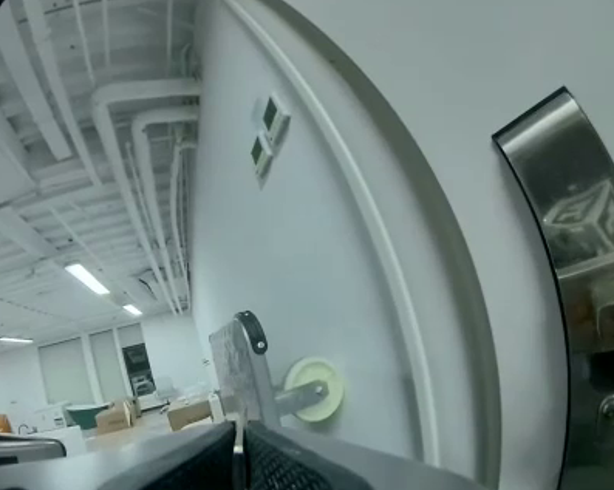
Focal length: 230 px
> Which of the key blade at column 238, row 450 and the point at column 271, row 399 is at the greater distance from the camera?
The point at column 271, row 399.
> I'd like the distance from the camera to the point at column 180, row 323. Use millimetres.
3520 millimetres.
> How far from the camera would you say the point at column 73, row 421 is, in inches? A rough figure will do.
89 inches.
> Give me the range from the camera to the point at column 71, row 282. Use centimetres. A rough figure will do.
193 centimetres.
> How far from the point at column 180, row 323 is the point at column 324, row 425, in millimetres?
3917 millimetres.
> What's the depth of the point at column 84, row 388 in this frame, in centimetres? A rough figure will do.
229 centimetres.
